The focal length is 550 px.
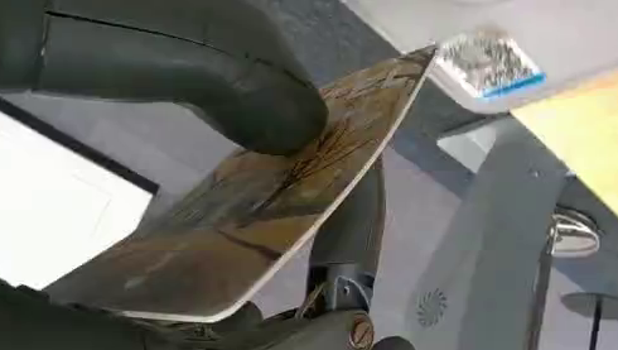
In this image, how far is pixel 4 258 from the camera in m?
2.40

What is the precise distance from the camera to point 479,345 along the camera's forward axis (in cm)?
118.7

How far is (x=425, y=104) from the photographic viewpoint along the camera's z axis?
1477 mm

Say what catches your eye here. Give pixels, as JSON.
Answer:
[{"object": "brown patterned card", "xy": [260, 204]}]

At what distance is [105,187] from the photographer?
265.4 cm

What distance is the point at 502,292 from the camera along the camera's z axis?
1.26 metres
